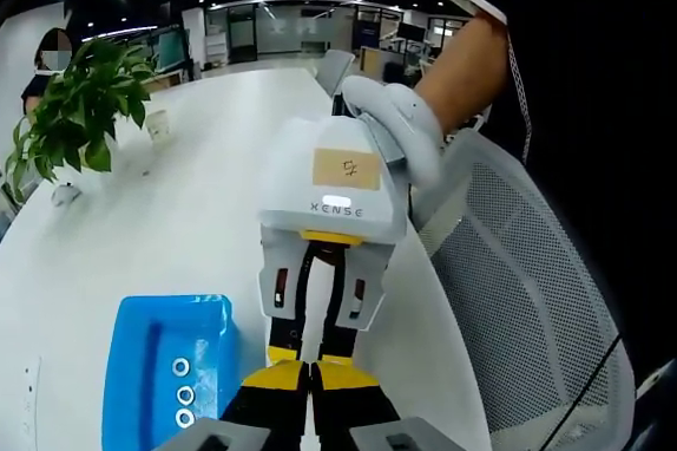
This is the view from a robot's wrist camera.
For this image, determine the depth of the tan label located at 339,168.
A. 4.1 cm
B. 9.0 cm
B

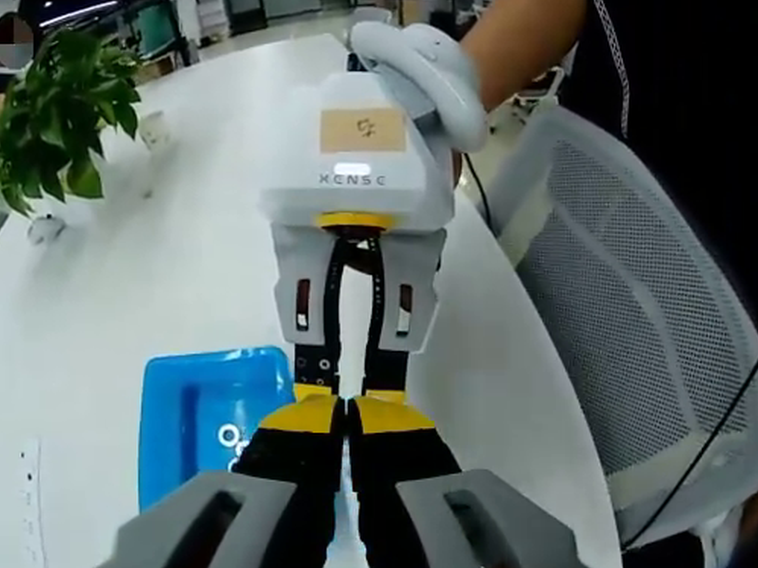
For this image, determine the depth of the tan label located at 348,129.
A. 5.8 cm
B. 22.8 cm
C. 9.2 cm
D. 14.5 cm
C

